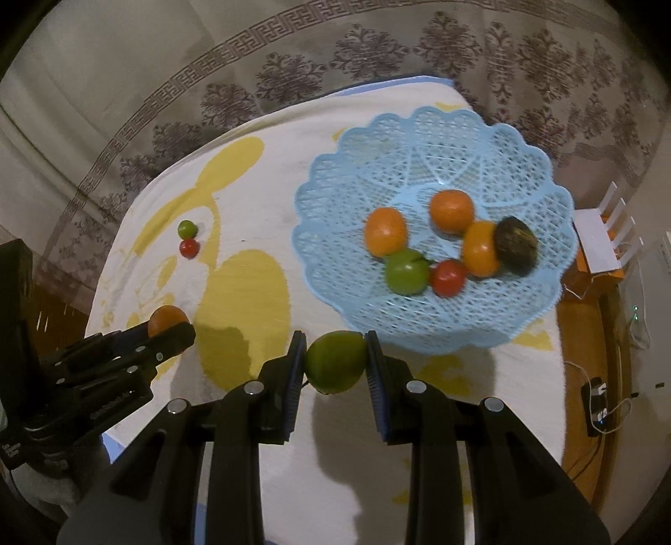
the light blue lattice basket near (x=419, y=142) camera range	21.7 cm.
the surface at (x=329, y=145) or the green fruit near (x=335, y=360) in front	The green fruit near (x=335, y=360).
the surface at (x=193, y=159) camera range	46.6 cm.
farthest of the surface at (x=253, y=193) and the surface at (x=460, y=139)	The surface at (x=253, y=193).
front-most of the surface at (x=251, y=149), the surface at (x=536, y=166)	The surface at (x=536, y=166).
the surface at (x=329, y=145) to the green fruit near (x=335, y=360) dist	27.5 cm.
